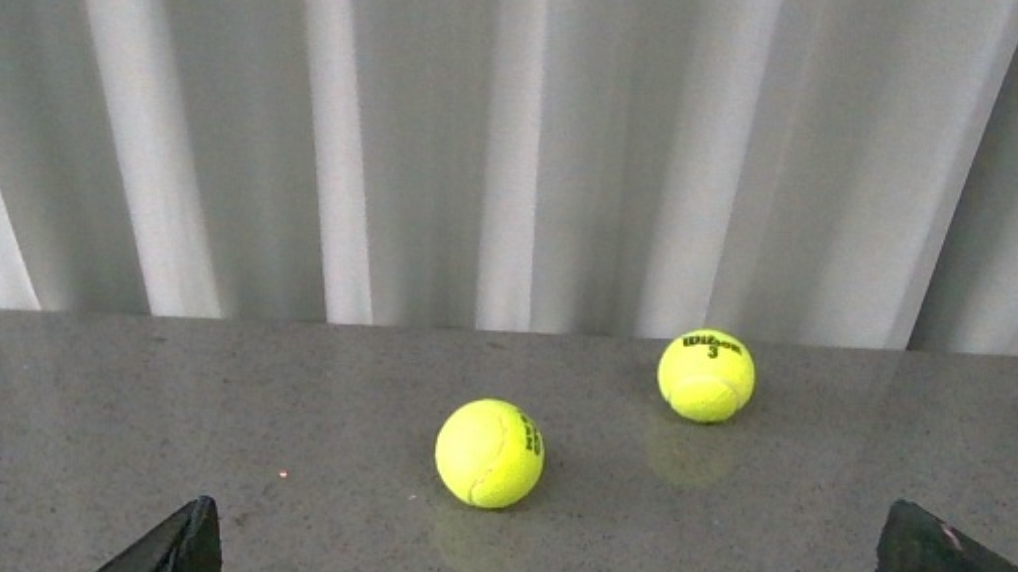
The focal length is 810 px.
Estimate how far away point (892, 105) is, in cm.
60.7
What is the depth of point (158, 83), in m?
0.58
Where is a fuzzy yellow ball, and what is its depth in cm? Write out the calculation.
Location: (704, 367)
Edges: (664, 397), (748, 355)
Size in pixels = √((748 − 664)² + (397 − 355)²) = 94 px
Actual size ≈ 6.8 cm
Distance = focal length × actual size / size in pixels = 810 × 6.8 / 94 = 58.6 cm
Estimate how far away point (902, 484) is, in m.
0.55
